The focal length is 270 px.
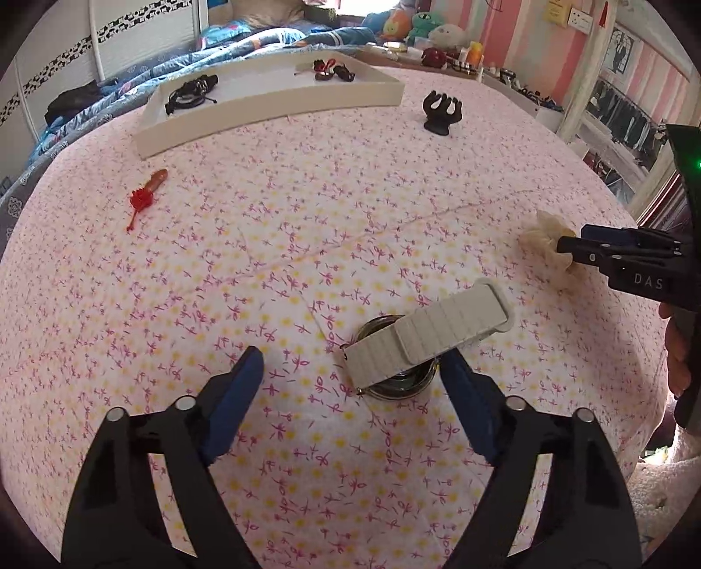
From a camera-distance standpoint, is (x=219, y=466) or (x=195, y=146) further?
(x=195, y=146)

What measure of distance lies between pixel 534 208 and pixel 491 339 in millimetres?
167

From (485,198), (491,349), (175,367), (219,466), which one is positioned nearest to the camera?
(219,466)

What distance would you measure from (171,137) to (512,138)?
1.453 feet

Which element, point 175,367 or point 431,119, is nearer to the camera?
point 175,367

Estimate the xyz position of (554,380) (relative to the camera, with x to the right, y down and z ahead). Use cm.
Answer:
(12.9, 6.4, 12.6)

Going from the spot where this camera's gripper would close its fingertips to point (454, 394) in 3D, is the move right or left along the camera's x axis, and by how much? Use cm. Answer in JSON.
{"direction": "right", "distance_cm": 4.2}

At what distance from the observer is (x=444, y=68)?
55.8cm

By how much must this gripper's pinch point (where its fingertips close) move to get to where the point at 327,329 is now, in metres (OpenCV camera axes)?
(-0.011, -0.009, 0.005)

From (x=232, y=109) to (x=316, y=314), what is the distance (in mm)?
233

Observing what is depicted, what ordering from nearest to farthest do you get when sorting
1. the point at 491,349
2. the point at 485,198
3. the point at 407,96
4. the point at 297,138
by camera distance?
the point at 491,349, the point at 485,198, the point at 297,138, the point at 407,96

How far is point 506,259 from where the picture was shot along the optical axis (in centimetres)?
17.5

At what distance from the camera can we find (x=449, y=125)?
273 millimetres

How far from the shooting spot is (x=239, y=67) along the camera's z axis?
33.4 cm

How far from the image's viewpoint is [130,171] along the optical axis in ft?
0.641

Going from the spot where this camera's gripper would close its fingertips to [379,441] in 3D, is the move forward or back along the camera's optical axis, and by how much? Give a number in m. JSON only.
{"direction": "back", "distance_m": 0.023}

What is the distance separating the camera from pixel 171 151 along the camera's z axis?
213mm

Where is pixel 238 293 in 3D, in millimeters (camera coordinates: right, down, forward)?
(-61, 8, 141)

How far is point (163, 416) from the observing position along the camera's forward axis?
6.1 cm

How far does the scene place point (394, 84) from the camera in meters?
0.272

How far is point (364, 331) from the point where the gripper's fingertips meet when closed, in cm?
1.2

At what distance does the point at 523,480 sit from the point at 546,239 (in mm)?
199

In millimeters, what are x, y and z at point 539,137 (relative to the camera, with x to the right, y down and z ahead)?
(341, -254, 348)

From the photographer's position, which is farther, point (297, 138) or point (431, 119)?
point (431, 119)

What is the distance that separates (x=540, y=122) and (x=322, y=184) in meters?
0.790

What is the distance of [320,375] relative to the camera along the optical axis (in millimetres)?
123

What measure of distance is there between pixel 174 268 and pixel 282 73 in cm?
40.6
